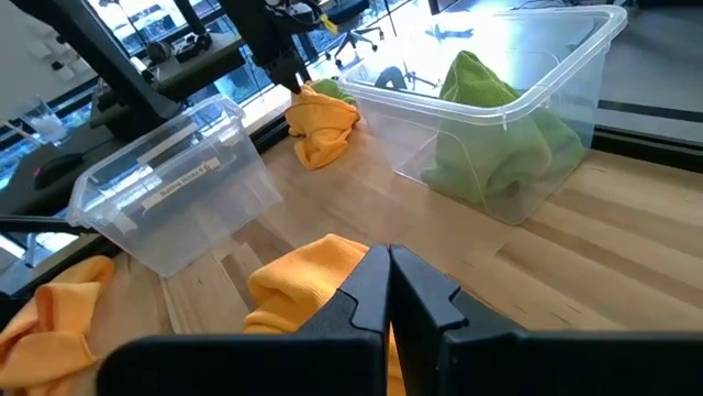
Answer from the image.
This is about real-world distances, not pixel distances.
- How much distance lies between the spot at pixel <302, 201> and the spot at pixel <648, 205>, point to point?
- 418mm.
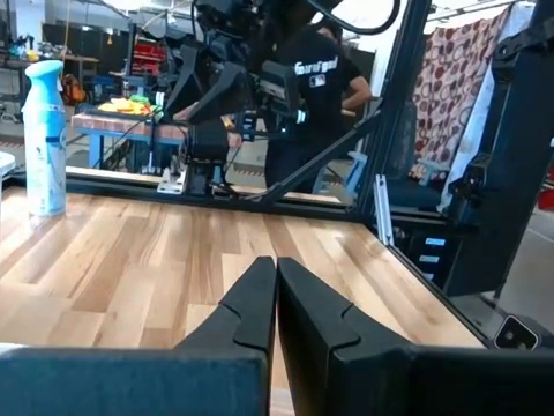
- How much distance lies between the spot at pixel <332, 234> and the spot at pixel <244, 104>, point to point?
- 397mm.
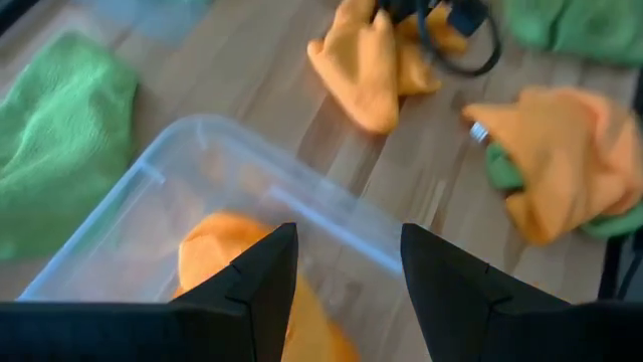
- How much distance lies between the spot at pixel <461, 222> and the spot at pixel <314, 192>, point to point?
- 179mm.
